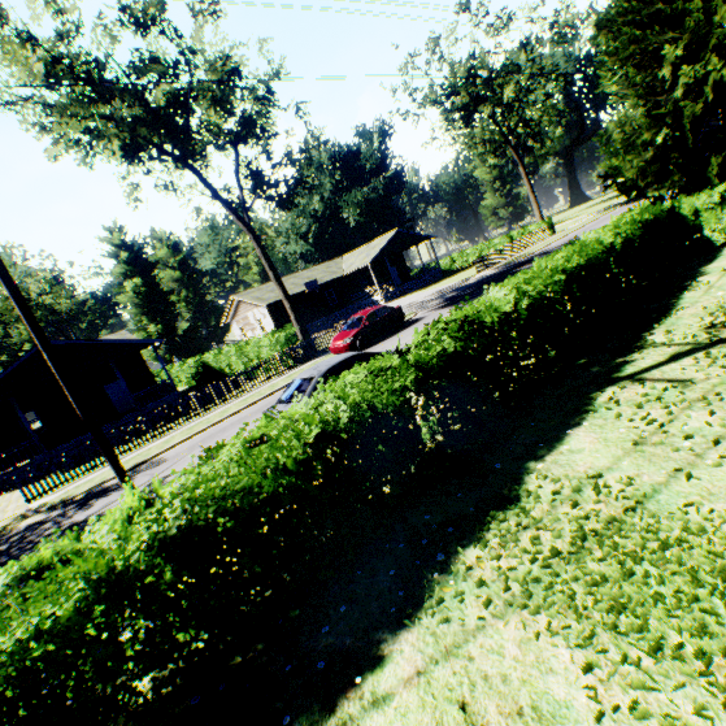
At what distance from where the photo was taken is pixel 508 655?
11.2ft

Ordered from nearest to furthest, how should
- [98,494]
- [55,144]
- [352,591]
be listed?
[352,591] < [98,494] < [55,144]

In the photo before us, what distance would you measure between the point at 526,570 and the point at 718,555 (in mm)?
1617

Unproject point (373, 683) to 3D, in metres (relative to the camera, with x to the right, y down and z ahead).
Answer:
(0.10, 2.88, 3.67)

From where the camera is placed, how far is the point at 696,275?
1114cm

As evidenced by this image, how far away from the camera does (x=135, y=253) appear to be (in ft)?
213

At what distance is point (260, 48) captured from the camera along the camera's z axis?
29.7 meters

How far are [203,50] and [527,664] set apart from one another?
28.8 meters

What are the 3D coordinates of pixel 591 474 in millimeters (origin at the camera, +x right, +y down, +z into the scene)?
(2907, 1419, 5144)

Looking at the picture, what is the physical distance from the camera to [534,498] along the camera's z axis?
5.13 meters

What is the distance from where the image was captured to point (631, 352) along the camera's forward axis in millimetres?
8124

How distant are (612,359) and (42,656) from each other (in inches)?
364

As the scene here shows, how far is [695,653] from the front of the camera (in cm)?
282

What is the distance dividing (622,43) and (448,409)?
19.4m

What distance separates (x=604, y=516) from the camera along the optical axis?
14.5 ft

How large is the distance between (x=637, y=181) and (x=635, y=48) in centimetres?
487

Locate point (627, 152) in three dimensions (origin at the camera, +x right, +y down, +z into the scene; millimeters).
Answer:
(11764, -9321, 18193)

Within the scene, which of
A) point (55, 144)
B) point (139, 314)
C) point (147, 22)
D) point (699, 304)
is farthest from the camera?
point (139, 314)

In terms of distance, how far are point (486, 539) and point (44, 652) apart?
4234 millimetres

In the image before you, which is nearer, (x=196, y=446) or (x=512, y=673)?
(x=512, y=673)

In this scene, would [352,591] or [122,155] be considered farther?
[122,155]

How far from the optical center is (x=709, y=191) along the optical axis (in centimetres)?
1237
